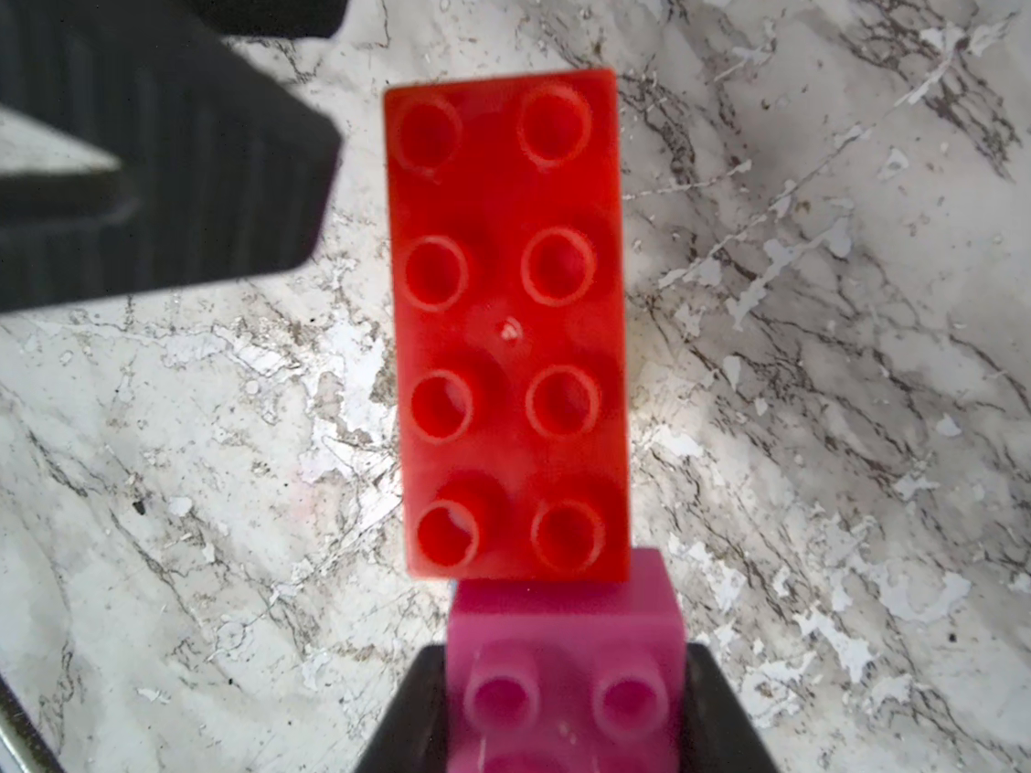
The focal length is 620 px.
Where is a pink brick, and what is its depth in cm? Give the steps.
Pixel: (564, 657)
Edge pixels: (449, 700), (680, 700)
Size in the image = 680 − 449 = 231 px
Physical size ≈ 2.7 cm
Distance from the camera = focal length × physical size / size in the image = 620 × 2.7 / 231 = 7.2 cm
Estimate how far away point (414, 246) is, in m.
0.073
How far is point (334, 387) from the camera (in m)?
0.207
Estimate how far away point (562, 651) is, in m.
0.071
